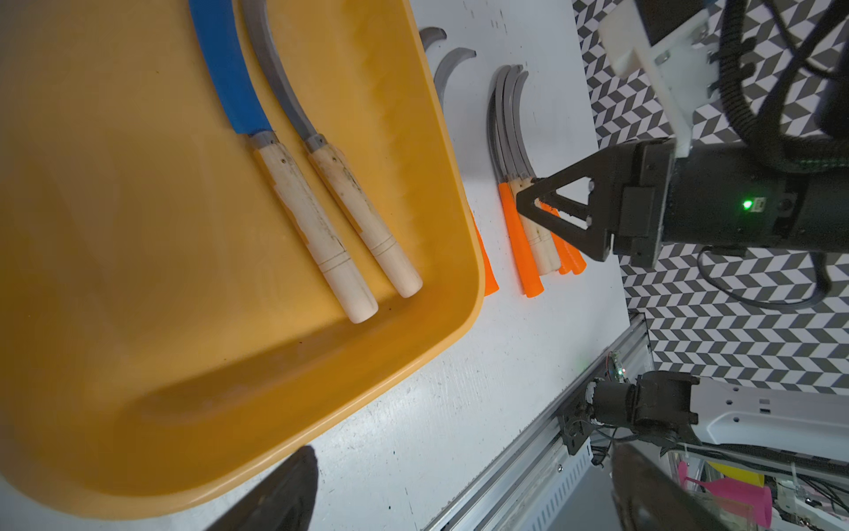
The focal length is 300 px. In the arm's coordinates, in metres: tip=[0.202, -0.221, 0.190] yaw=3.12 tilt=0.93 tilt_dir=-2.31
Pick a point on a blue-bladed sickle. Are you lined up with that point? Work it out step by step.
Blue-bladed sickle: at (213, 17)
Where the gripper would land if lowered vertically: (312, 393)
Error right in the image: about -0.071 m
Error up in the image: about 0.223 m
Image right, in the arm's axes = (cos(yaw), sin(yaw)) = (cos(3.12), sin(3.12)) = (-1.000, 0.022)
Image up, in the arm's axes = (-sin(yaw), cos(yaw)) = (-0.022, -1.000)
Move = error right * image right + error up * image up = -0.071 * (-1.000, 0.022) + 0.223 * (-0.022, -1.000) = (0.066, -0.225) m
Goal = tip + move = (0.202, -0.221) + (0.066, -0.225) = (0.268, -0.446) m
Length of the move = sqrt(0.066^2 + (-0.225)^2) = 0.234 m
Lined up (within 0.02 m)? 0.234 >= 0.02, so no
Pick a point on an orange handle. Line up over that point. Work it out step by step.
Orange handle: at (526, 266)
Where the gripper would land if lowered vertically: (312, 393)
Error right in the image: about 0.268 m
Error up in the image: about 0.116 m
Image right, in the arm's axes = (cos(yaw), sin(yaw)) = (cos(3.12), sin(3.12)) = (-1.000, 0.022)
Image up, in the arm's axes = (-sin(yaw), cos(yaw)) = (-0.022, -1.000)
Move = error right * image right + error up * image up = 0.268 * (-1.000, 0.022) + 0.116 * (-0.022, -1.000) = (-0.271, -0.110) m
Goal = tip + move = (0.202, -0.221) + (-0.271, -0.110) = (-0.069, -0.331) m
Length of the move = sqrt((-0.271)^2 + (-0.110)^2) = 0.292 m
Lined up before moving (within 0.02 m)? 0.292 >= 0.02, so no
